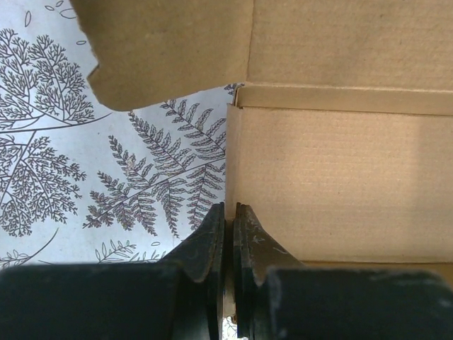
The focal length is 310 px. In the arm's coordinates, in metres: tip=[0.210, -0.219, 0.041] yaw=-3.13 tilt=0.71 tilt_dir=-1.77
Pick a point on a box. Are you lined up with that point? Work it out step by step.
Box: at (381, 125)
Spot straight below the gripper: (225, 195)
Gap right in the picture ≈ 0.083 m
Gap up in the picture ≈ 0.041 m
Picture right, in the arm's axes = (cos(yaw), sin(yaw)) = (cos(-3.13), sin(-3.13)) = (-1.000, -0.012)
Picture up, in the arm's axes = (-sin(yaw), cos(yaw)) = (0.012, -1.000)
Move = gap right × picture right + gap up × picture up = 0.083 × (-1.000, -0.012) + 0.041 × (0.012, -1.000) = (-0.083, -0.042) m
Target = tip + move = (0.210, -0.219) + (-0.083, -0.042) = (0.127, -0.261) m
Length of the move = √((-0.083)² + (-0.042)²) = 0.093 m
Lined up (within 0.02 m)? 0.093 ≥ 0.02, so no
